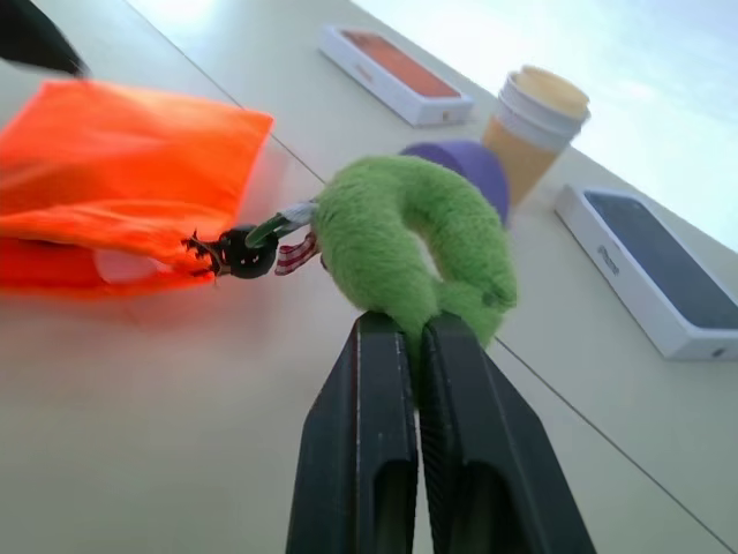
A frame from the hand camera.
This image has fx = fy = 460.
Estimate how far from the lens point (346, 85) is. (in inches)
19.6 inches
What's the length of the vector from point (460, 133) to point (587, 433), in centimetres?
35.1 centimetres
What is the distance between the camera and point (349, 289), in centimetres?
9.5 centimetres
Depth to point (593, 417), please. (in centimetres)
26.4 centimetres
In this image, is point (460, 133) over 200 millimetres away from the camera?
Yep
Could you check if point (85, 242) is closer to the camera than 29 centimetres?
Yep
